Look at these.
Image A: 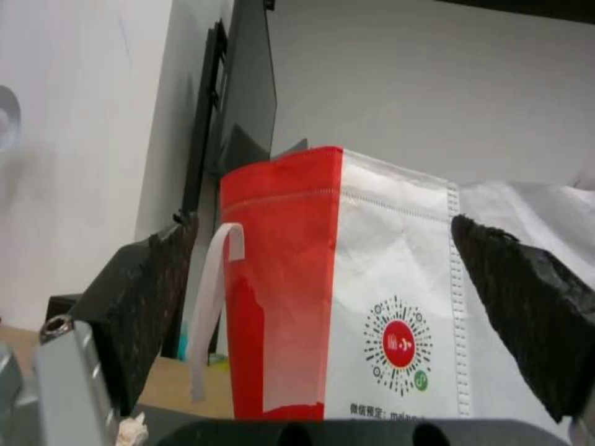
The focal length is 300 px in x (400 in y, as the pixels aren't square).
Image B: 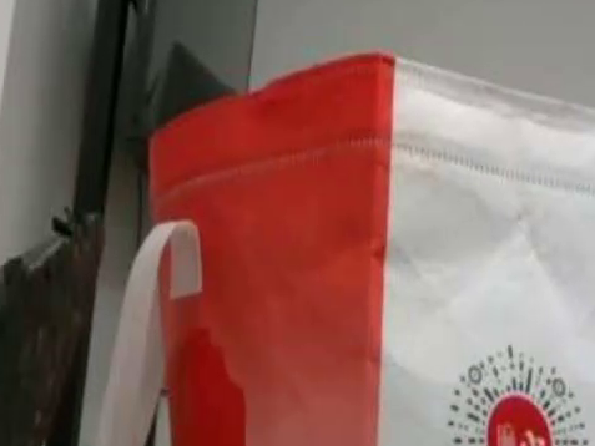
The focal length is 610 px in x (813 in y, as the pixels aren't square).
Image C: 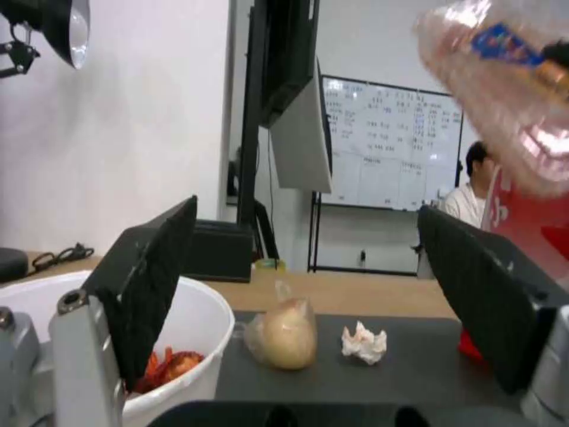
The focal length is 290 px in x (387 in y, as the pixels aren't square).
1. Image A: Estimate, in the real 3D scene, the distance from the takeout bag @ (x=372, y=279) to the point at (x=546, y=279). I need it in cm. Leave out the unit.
12.7
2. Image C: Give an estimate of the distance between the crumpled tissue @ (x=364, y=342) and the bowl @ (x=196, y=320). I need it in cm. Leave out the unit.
24.8
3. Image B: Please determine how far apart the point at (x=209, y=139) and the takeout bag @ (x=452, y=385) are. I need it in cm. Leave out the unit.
12.3
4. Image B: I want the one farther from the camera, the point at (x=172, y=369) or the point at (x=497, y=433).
point at (x=172, y=369)
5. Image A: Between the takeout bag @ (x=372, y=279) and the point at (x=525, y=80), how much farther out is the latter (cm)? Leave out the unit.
241.7
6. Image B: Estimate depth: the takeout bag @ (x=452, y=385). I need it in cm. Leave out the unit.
19.7
